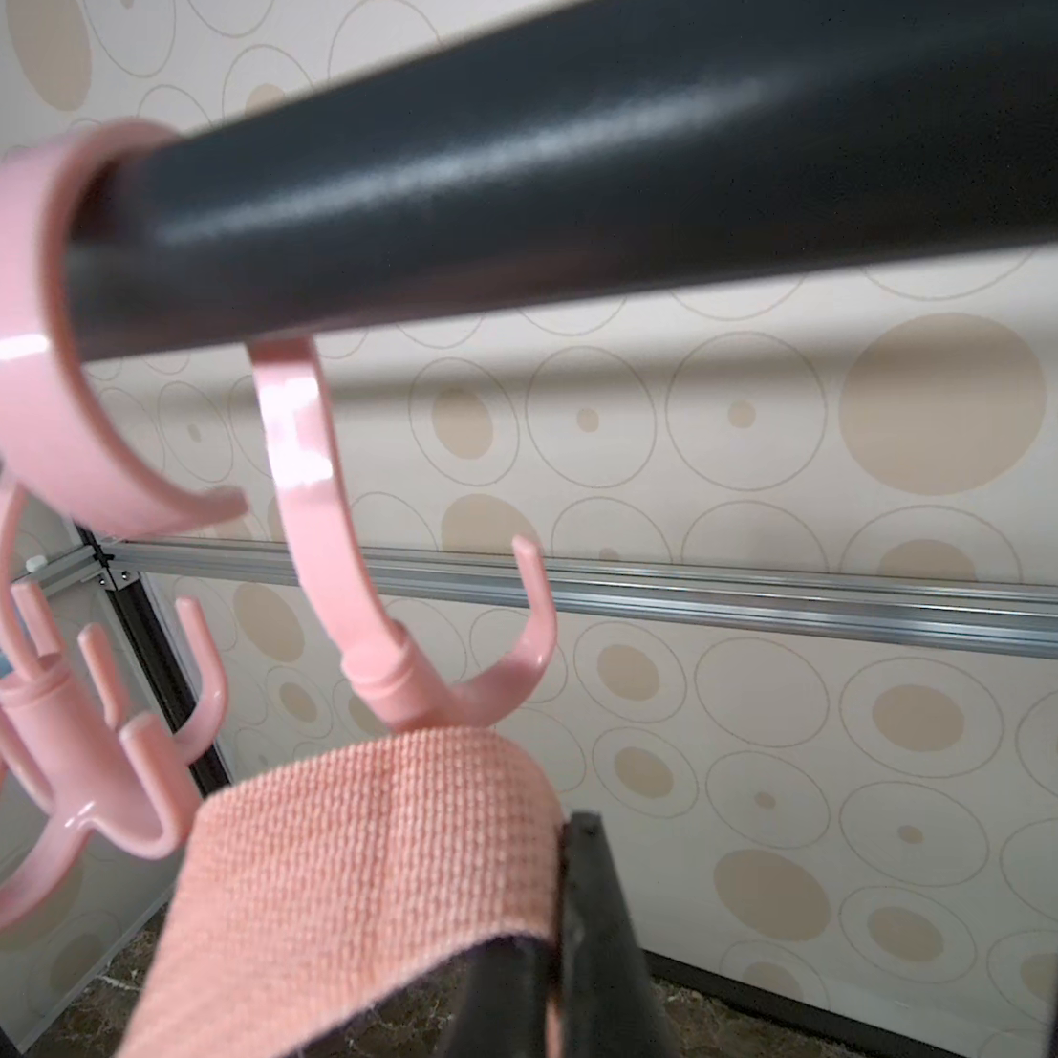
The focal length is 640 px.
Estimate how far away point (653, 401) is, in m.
0.45
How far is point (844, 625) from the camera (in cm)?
42.7
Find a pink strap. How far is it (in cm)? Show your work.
Position in the image: (377, 856)
Edge pixels: (268, 773), (370, 1005)
Size in pixels = sqrt((370 - 268)**2 + (1005 - 773)**2) = 253 px
True size ~ 3.4 cm
Depth = focal length * true size / size in pixels = 640 * 3.4 / 253 = 8.6 cm
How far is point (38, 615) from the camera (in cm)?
12.5
